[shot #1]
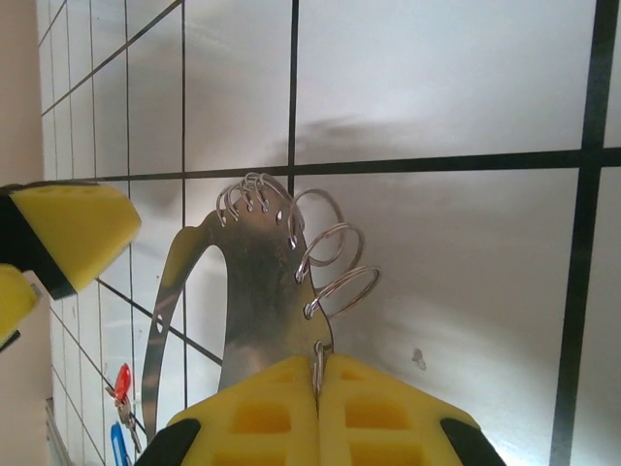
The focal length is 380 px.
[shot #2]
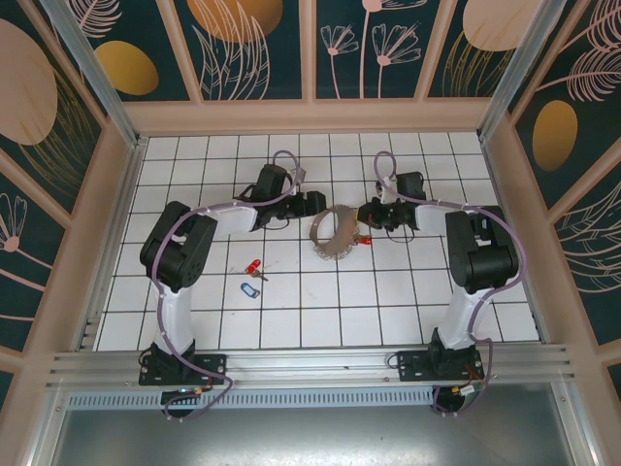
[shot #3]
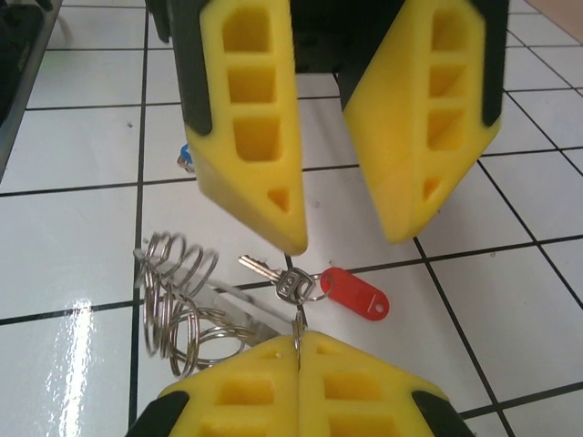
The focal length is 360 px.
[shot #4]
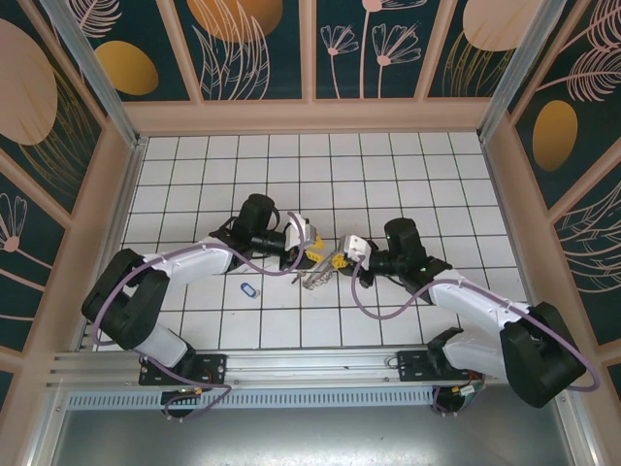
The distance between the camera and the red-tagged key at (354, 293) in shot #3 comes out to 23.7 cm.
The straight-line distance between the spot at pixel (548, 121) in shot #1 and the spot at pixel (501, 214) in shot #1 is 2.3 cm.
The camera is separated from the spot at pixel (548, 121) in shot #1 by 8.7 cm.
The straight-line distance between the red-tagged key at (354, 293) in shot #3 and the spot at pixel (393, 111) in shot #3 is 16.0 cm.
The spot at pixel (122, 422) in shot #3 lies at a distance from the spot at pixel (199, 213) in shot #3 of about 13.9 cm.
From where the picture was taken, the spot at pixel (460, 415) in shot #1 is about 6.4 cm away.
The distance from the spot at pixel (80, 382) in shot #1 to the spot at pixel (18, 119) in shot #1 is 44.5 cm.
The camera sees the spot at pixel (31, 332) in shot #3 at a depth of 20.4 cm.
